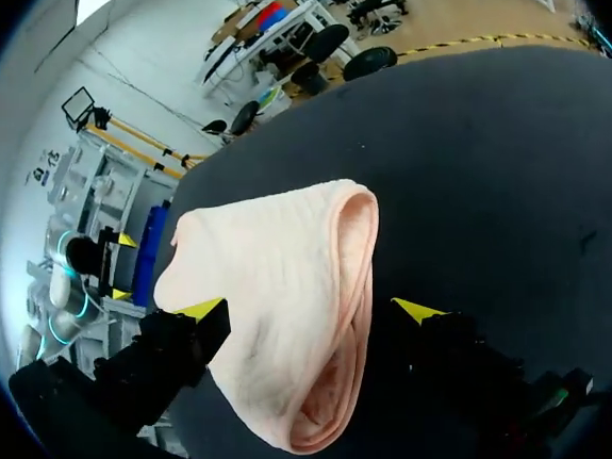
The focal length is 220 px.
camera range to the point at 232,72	5 feet
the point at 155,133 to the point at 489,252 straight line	8 feet
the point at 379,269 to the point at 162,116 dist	8 feet
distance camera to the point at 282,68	7 feet
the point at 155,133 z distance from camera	5 feet
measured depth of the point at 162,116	6 feet
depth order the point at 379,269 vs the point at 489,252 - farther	The point at 379,269
